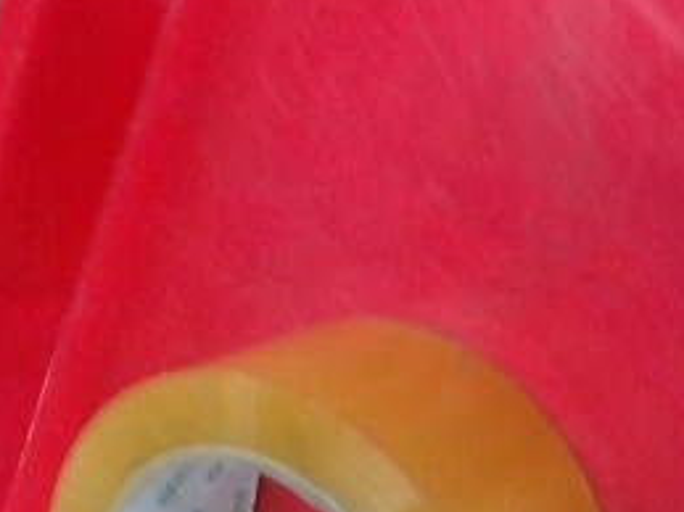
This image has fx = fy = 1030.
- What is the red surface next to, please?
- A roll of tape
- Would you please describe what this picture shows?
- A roll of yellowish-orange tape, partly cut off by the bottom of the picture, is seen against a shiny red surface.
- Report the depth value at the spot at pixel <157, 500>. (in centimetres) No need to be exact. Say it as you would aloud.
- Twenty-one centimetres
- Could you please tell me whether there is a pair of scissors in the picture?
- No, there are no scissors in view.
